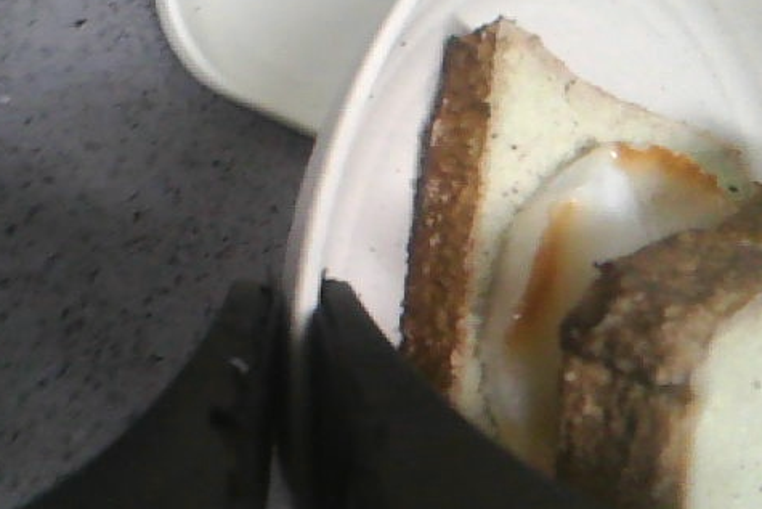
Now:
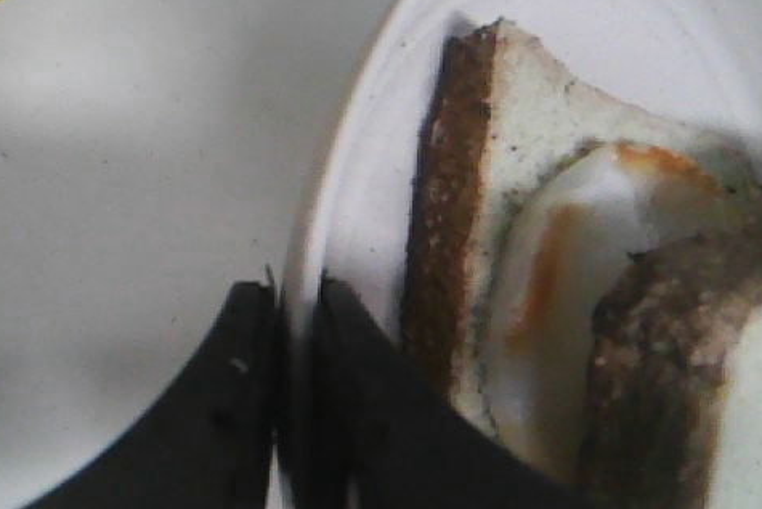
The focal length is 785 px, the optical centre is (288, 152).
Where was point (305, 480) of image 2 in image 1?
on the gripper
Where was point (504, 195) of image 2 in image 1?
moved
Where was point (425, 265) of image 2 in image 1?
moved
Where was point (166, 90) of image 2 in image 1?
out of view
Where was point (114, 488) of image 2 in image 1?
on the gripper
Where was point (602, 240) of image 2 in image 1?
moved
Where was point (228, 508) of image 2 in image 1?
on the gripper
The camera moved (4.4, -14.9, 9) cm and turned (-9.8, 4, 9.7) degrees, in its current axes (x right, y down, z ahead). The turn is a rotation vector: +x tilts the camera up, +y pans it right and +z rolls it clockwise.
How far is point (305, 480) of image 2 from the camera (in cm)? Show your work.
In image 1: it moves with the camera, so can't triangulate
Depth ≈ 11.0 cm
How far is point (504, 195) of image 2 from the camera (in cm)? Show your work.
In image 1: it moved, so can't triangulate
Depth ≈ 15.7 cm
